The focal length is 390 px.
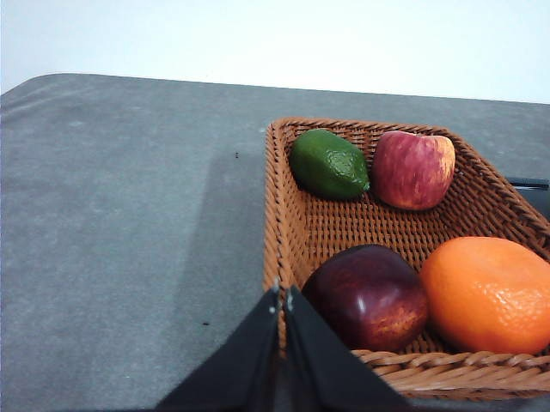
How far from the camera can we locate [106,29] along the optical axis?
655 millimetres

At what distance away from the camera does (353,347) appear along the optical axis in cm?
19.7

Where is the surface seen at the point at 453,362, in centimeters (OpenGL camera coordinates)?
(7.2, -6.8, -16.9)

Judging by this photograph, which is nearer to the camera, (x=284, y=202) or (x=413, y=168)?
(x=284, y=202)

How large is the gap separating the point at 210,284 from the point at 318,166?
0.466ft

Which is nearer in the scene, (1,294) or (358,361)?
(358,361)

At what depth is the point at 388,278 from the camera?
0.205m

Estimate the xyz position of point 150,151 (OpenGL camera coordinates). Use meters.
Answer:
(-0.159, 0.063, -0.459)

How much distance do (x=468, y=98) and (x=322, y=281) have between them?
66.9 cm

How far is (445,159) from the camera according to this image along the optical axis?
1.099ft

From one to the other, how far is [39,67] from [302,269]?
666 mm

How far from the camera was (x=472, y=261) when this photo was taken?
0.224 metres

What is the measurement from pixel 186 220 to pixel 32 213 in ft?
0.433

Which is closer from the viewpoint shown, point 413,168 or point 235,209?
point 413,168

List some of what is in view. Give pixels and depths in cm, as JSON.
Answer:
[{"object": "basket", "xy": [284, 223], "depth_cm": 24.6}, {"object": "green fruit", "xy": [328, 164], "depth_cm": 34.7}, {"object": "orange", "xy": [489, 294], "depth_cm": 20.6}, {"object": "red-and-yellow apple", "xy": [412, 170], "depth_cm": 33.1}, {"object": "dark red fruit", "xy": [369, 296], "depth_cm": 19.7}]

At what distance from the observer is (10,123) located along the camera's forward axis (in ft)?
1.620

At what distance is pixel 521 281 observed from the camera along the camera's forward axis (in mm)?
208

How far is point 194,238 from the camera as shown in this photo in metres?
0.331
